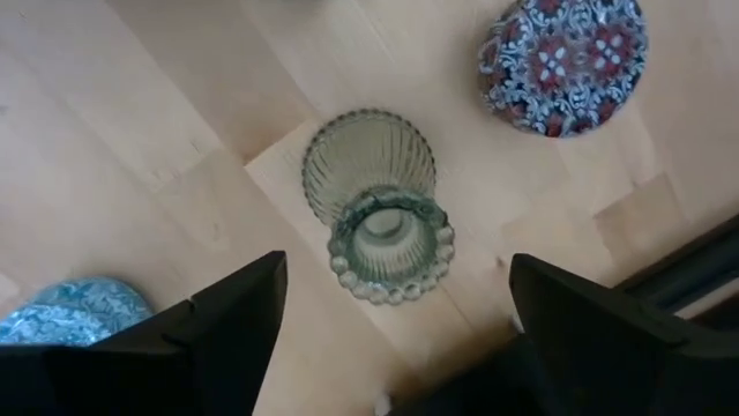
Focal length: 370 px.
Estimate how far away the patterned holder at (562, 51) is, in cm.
14.6
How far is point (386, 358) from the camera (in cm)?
23.9
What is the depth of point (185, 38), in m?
0.171
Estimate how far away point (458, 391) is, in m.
0.223
